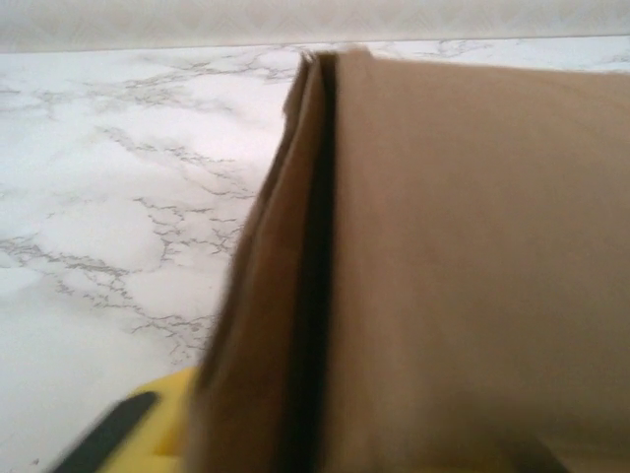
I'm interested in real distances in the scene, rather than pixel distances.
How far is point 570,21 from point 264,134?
0.361m

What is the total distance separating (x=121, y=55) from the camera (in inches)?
13.35

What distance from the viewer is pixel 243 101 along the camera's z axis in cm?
30.3

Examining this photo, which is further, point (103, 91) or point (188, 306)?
point (103, 91)

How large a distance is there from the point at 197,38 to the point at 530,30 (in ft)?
1.114

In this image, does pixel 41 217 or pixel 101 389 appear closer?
pixel 101 389

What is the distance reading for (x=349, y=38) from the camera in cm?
38.6

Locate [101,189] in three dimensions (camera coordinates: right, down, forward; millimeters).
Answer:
(-135, -29, 244)

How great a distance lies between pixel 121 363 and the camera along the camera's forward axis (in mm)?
180

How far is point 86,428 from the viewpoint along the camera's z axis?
163 millimetres

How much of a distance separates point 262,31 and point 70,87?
7.10 inches

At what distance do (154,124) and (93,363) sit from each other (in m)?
0.176

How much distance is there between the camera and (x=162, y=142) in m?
0.272

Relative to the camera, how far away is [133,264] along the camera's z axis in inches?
8.33

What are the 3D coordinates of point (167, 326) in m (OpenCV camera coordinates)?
(-0.073, 0.046, 0.191)

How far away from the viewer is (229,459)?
0.050m

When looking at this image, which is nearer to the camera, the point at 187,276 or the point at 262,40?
the point at 187,276
